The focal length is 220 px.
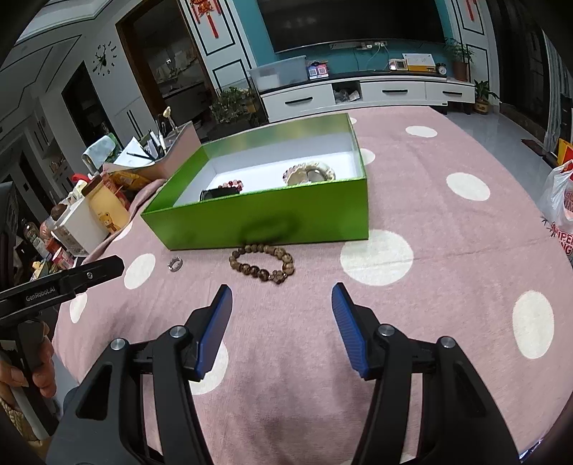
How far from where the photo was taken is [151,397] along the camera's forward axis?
14.2cm

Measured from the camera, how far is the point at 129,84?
171.5 cm

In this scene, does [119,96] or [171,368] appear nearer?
[171,368]

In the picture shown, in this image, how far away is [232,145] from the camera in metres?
0.374

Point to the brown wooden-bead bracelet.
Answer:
(264,263)

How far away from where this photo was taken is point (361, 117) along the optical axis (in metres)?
0.470

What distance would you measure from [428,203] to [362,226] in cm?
10.5

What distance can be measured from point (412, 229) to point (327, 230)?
94 mm

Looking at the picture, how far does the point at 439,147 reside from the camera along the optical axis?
0.983 ft

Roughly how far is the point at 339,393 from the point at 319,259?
0.129 m

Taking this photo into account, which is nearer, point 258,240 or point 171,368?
point 171,368

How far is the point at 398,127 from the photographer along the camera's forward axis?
1.270 feet

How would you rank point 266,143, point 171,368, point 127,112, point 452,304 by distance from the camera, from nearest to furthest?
point 171,368, point 452,304, point 266,143, point 127,112

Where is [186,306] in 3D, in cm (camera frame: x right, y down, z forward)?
(-10.7, 8.2, 21.7)

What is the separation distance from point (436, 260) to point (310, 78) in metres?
1.874

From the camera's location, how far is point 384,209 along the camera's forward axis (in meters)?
0.237

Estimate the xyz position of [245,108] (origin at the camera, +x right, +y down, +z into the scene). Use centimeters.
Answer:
(-36.2, -115.9, 182.2)

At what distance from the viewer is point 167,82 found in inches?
114.64
